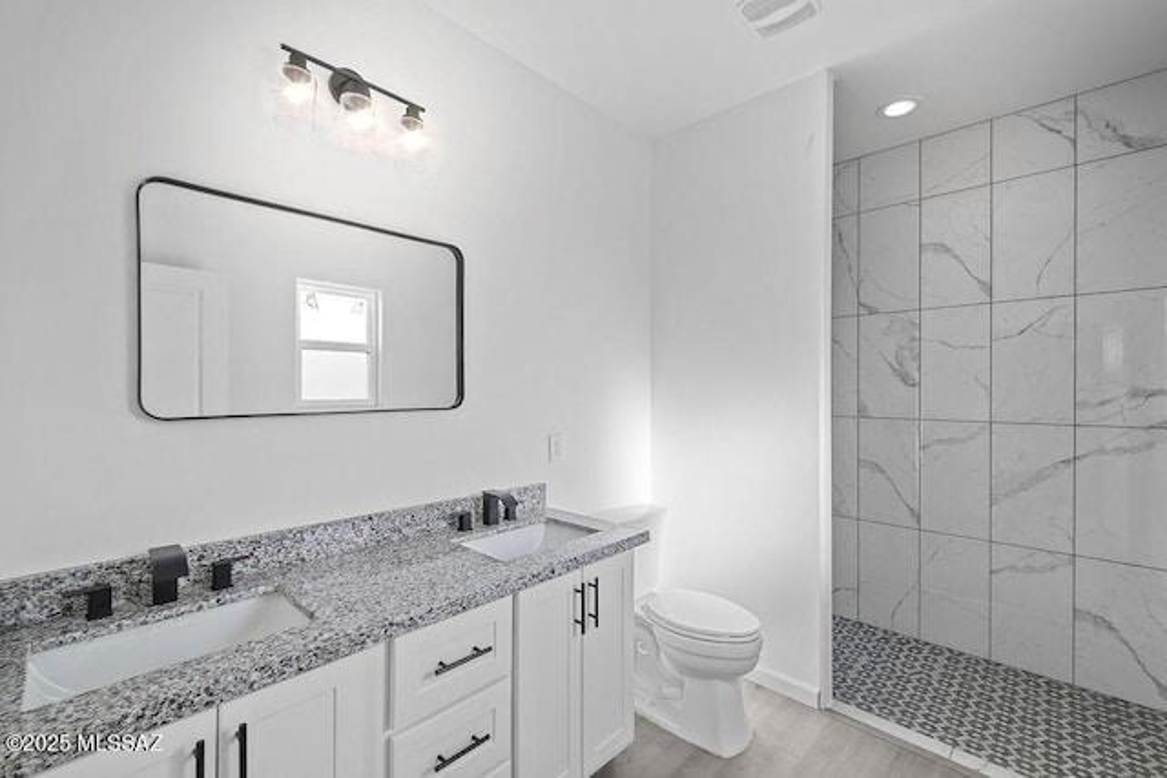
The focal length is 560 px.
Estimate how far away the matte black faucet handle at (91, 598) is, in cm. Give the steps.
Edges: (65, 597), (112, 597)
Physical span: about 10.2 cm
Span in the image = 112 - 65 = 47 px
Depth = focal length * physical span / span in the image = 560 * 10.2 / 47 = 121.5 cm
